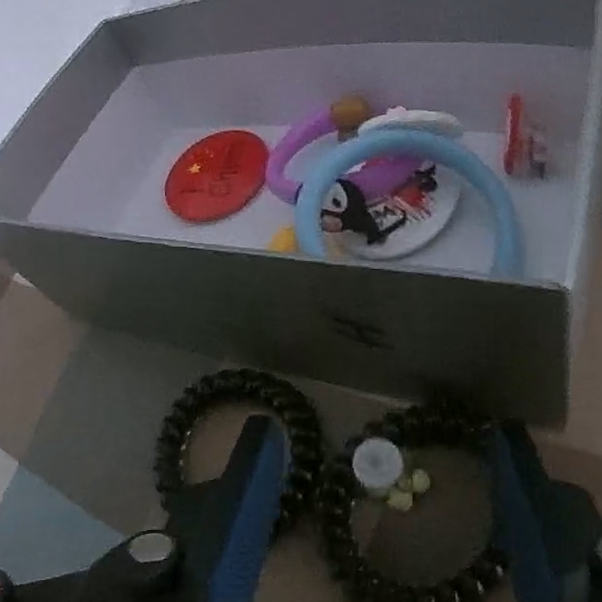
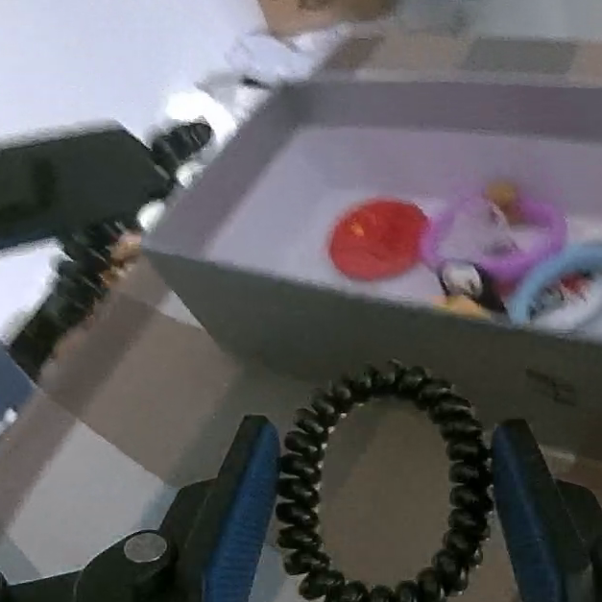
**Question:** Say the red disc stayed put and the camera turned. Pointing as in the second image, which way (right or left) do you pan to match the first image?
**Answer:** Right

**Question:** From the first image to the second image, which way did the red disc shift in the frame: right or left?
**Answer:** Right

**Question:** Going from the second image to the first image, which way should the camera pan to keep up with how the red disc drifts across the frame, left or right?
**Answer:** Left

